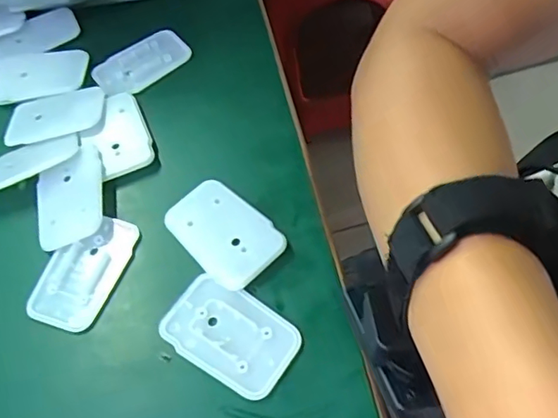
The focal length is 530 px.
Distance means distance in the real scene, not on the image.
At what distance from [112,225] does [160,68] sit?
132mm

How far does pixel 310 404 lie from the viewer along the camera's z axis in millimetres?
253

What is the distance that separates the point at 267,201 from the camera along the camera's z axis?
315 mm

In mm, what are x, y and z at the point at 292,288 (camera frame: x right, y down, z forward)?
(7, 43, 285)

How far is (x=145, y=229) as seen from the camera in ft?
1.036

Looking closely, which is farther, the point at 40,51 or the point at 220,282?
the point at 40,51

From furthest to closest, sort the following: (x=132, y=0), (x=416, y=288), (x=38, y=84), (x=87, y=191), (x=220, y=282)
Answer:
(x=132, y=0)
(x=38, y=84)
(x=87, y=191)
(x=220, y=282)
(x=416, y=288)

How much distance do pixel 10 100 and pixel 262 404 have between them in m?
0.284

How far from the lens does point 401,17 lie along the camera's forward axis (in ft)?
0.881

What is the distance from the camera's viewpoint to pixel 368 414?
9.75 inches

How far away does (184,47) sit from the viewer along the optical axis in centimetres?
39.0

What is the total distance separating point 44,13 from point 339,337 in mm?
345

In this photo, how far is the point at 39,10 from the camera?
420mm

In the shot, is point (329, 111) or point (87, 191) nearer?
point (87, 191)

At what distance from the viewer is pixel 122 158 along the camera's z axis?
33.7 cm

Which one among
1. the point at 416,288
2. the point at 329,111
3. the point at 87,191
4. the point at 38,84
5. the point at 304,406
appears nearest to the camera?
the point at 416,288

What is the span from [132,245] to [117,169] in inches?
2.21

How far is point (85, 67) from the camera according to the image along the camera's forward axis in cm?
38.6

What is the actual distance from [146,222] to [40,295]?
2.80 inches

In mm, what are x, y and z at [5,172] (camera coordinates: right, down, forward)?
(-173, -23, 334)

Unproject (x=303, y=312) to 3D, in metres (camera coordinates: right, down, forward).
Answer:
(0.013, 0.054, 0.277)

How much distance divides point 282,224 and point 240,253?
3.1cm

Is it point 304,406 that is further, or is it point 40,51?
point 40,51
